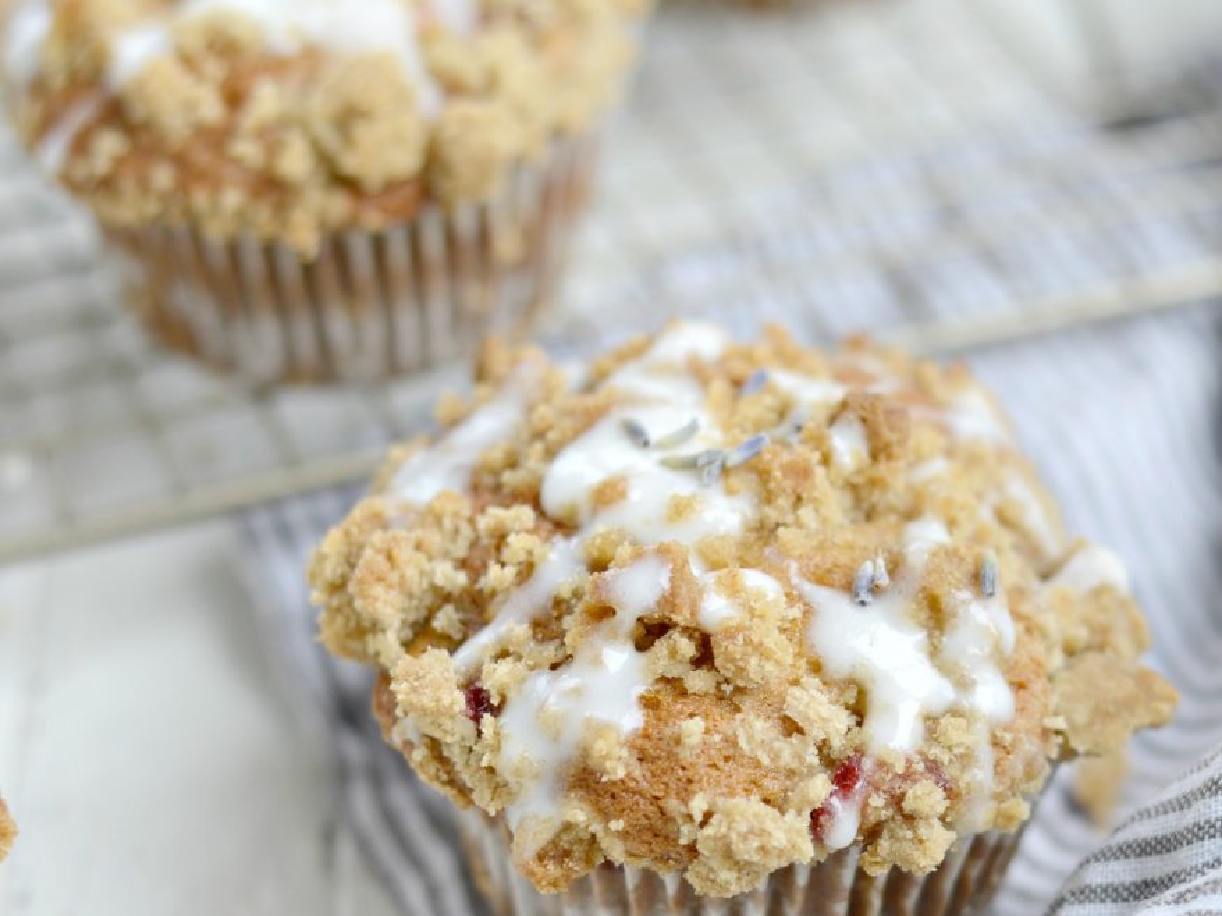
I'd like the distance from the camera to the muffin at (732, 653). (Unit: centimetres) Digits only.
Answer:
33.9
